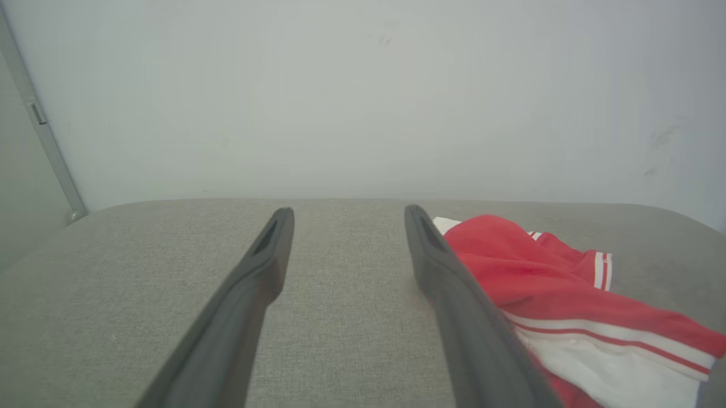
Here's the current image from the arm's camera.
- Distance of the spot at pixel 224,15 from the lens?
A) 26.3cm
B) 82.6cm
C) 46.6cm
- C
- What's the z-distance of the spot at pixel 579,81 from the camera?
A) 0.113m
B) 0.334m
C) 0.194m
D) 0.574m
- D
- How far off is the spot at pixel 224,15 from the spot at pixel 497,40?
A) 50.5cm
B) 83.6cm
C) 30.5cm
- A
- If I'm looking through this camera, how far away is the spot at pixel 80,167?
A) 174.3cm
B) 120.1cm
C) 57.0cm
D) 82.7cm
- C
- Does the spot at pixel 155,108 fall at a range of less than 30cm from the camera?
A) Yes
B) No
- B
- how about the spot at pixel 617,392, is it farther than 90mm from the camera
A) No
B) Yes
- B
